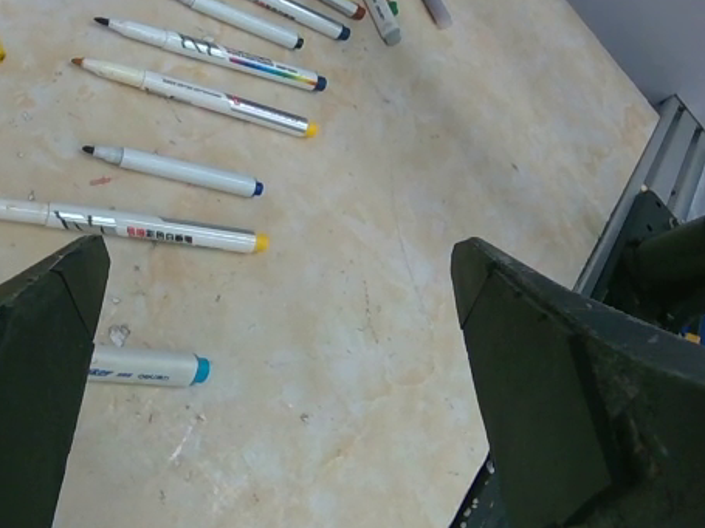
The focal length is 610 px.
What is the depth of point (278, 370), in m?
0.270
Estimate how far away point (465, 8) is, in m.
0.508
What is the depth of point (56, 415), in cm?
11.6
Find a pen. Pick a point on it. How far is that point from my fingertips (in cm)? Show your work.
Where the fingertips would meet: at (281, 254), depth ≈ 14.9 cm
Pen: at (199, 50), depth ≈ 31.9 cm
Ahead = object depth − fingertip depth = 31.9 − 14.9 = 17.0 cm
Right of the fingertips ≈ -4.2 cm
Down from the fingertips ≈ -8.5 cm
Distance = √(ahead² + right² + down²) = √(17.0² + (-4.2)² + (-8.5)²) = 19.5 cm
